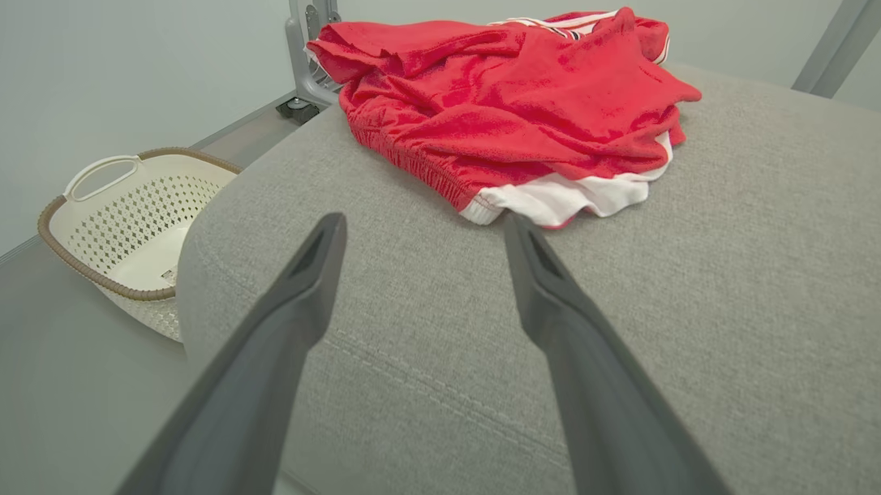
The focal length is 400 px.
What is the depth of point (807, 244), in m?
0.224
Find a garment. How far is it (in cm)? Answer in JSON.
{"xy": [529, 152], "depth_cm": 22.7}
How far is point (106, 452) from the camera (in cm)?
40.4
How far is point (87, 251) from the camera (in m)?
0.603
